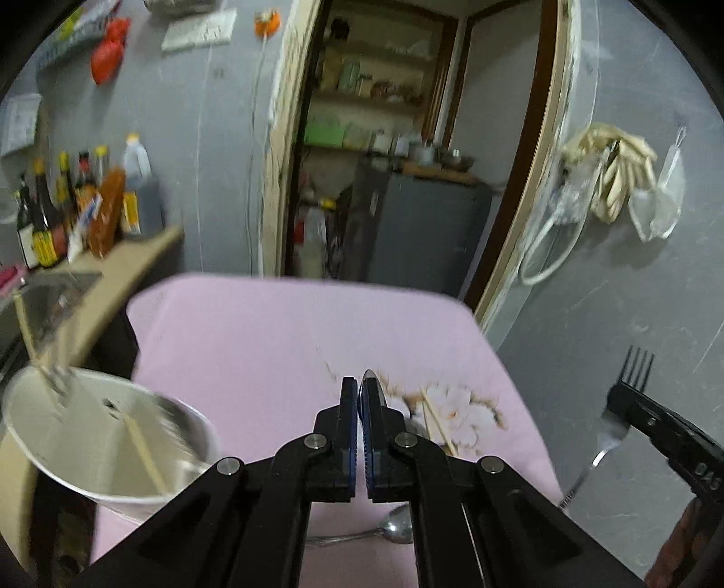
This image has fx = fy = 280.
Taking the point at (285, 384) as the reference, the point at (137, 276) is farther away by 3.9 inches.
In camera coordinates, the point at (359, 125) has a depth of 62.0 inches.
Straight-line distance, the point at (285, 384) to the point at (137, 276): 14.7 inches.
